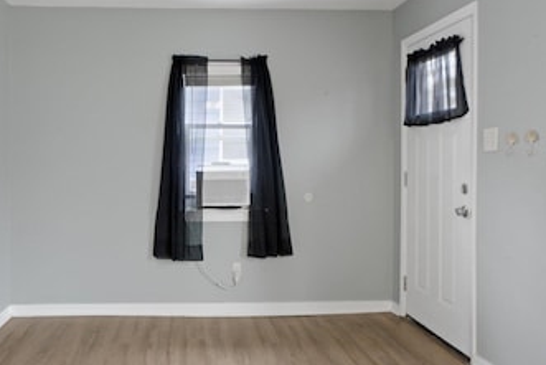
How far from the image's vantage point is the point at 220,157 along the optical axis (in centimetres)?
382

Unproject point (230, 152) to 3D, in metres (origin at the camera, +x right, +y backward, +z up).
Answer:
(-0.39, -3.84, 0.26)

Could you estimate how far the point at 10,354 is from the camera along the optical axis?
9.43 feet

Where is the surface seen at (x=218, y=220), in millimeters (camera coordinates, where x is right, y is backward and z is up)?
(-487, -3841, -317)

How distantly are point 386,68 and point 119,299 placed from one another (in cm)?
301

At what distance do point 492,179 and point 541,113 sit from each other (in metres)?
0.50

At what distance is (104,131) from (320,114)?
72.7 inches

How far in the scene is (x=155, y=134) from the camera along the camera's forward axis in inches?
146

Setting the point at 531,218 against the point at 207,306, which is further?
the point at 207,306

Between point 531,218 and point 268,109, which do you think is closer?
point 531,218

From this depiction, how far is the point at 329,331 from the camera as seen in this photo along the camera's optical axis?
3646mm

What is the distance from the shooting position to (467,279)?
10.3 feet

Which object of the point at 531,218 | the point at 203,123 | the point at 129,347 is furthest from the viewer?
the point at 203,123

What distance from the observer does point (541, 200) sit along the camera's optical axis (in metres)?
2.53

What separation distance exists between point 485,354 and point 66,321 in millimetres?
2938

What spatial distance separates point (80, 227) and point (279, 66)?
7.11ft

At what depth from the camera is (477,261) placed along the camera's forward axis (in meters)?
3.05

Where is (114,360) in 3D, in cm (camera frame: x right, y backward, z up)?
(-105, -289, -116)

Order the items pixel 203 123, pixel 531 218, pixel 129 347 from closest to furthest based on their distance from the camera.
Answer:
pixel 531 218
pixel 129 347
pixel 203 123

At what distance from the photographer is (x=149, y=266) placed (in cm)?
374

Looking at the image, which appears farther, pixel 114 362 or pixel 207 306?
pixel 207 306

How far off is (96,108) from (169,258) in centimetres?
140

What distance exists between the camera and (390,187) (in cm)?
416
